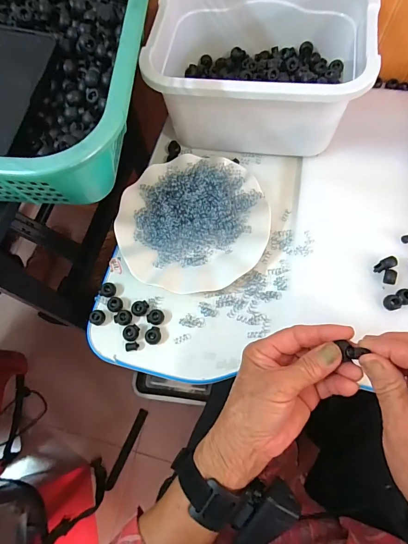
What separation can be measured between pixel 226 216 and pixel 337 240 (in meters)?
0.136

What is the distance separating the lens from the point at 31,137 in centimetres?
34.6

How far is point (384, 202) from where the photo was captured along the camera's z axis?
417 millimetres

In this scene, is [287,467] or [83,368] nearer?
[287,467]

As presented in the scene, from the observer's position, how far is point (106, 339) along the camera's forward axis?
38.1 centimetres

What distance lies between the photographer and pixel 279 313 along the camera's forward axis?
15.10 inches

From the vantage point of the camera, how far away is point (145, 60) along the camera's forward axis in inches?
14.46

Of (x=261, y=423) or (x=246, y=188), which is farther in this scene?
(x=246, y=188)

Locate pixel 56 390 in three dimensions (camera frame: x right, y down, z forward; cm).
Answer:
(-44.6, 35.8, 100.7)

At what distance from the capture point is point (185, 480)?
28.5 cm

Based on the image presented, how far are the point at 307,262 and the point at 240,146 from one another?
17.9cm

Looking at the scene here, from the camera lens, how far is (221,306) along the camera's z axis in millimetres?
388

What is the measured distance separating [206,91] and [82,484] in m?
0.925

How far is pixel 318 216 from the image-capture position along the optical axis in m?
0.415

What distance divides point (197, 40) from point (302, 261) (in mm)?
351

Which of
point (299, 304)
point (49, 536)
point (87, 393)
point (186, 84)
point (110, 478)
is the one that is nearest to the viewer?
point (186, 84)

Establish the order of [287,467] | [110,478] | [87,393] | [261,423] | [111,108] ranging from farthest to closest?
[87,393], [110,478], [287,467], [261,423], [111,108]

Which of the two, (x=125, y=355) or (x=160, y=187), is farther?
(x=160, y=187)

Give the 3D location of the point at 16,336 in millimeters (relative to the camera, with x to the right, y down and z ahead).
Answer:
(-582, 202, 1038)

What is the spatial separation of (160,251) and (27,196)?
0.155m

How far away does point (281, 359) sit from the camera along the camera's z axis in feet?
0.983

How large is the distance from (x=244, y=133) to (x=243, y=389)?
12.16 inches

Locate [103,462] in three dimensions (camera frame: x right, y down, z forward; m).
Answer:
(-0.277, 0.527, 0.923)
